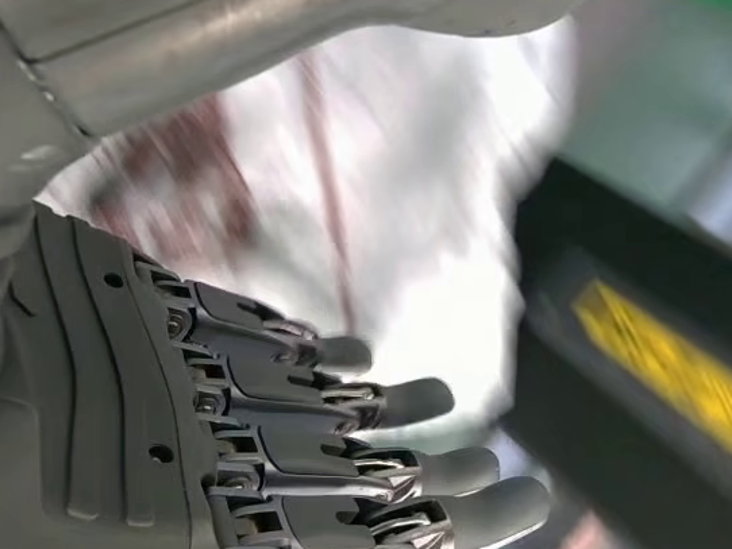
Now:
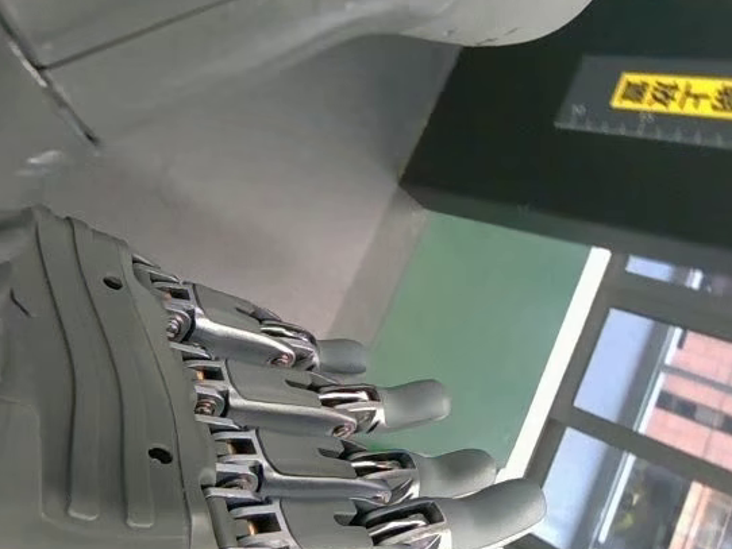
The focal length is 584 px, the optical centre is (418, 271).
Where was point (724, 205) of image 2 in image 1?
[650, 535]
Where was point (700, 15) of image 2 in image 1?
[721, 306]
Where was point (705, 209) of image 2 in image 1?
[632, 529]
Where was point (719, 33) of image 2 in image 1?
[729, 338]
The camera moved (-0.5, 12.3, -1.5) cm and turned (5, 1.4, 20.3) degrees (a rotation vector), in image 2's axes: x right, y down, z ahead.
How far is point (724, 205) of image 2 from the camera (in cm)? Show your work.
Match in image 1: (650, 535)
Lens distortion: small
Corrected for the turn = (650, 535) rotated by (-5, -1.4, -20.3) degrees = (730, 495)
Shift in y = 495 - 205 = 290 px
Pixels from centre = 495 - 271 = 224 px
Depth = (focal length * move down - pixels from centre * move ahead) / shift = (584 * 12.3 - 224 * (-1.5)) / 290 = (7183.2 - (-336)) / 290 = 7519.2 / 290 = 25.9 cm
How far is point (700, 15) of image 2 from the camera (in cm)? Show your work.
Match in image 1: (721, 306)
Lens distortion: small
Corrected for the turn = (721, 306) rotated by (-5, -1.4, -20.3) degrees = (706, 252)
Shift in y = 252 - 15 = 237 px
Pixels from centre = 252 - 271 = -19 px
Depth = (focal length * move down - pixels from centre * move ahead) / shift = (584 * 12.3 - (-19) * (-1.5)) / 237 = (7183.2 - 28.5) / 237 = 7154.7 / 237 = 30.2 cm
